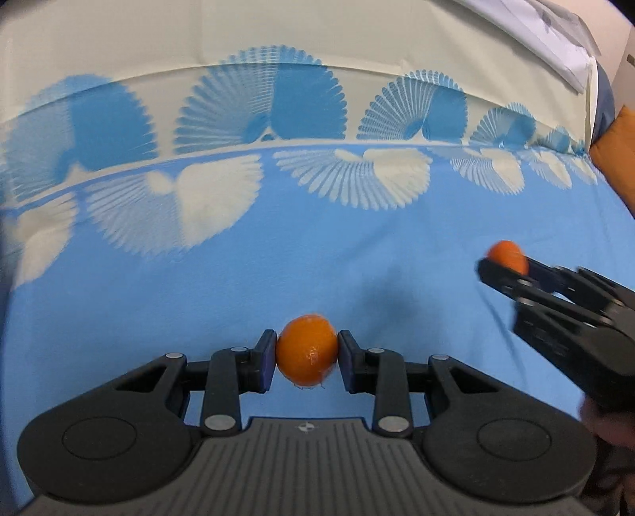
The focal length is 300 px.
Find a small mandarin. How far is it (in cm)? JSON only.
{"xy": [307, 343], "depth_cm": 13.1}
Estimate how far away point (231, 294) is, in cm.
31.4
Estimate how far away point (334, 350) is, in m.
0.14
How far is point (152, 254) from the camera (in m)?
0.33
